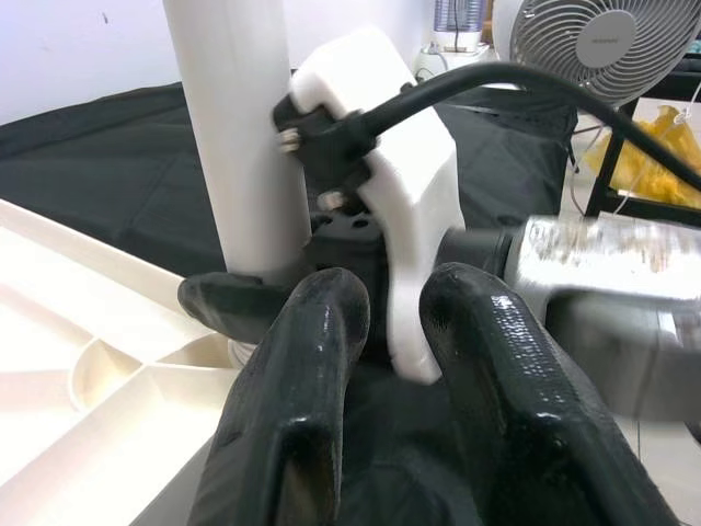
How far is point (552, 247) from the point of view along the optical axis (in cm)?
13.2

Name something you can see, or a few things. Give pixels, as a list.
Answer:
- fan [596, 44]

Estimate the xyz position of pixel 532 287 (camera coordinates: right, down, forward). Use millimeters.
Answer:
(50, 7, 124)

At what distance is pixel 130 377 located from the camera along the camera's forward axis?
184 mm

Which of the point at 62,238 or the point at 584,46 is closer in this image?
the point at 62,238

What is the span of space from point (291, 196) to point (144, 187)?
0.914 ft

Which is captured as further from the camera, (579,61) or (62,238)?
(579,61)

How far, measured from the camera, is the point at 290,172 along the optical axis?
15.4 cm

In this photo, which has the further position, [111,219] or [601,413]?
[111,219]

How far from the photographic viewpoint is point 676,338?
0.110 m

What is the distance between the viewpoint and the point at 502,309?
0.233 ft

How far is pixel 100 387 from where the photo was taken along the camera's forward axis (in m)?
0.197

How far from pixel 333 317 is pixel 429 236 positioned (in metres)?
0.066

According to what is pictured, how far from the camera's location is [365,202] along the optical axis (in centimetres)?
12.9

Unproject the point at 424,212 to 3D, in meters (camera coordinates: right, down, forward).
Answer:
(0.020, -0.014, 0.127)

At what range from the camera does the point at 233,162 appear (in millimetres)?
146

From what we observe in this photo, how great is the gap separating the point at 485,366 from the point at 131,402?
0.542ft

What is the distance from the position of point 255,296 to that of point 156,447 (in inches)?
2.93
